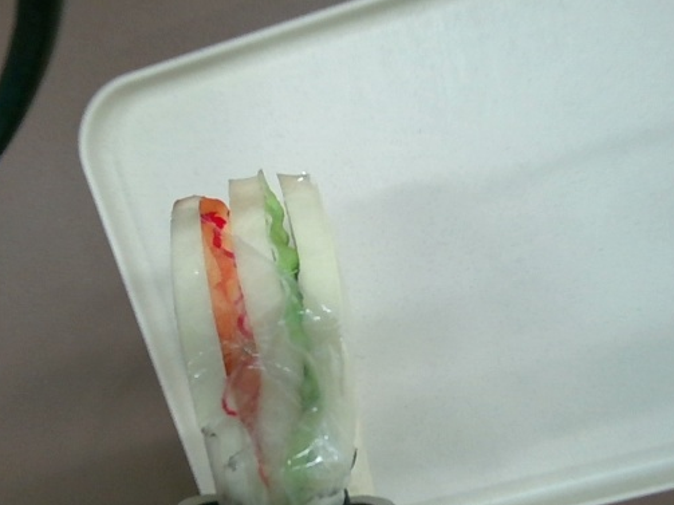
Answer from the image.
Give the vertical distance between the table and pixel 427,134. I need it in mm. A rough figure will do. about 0 mm
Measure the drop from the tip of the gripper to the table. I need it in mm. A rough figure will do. about 108 mm
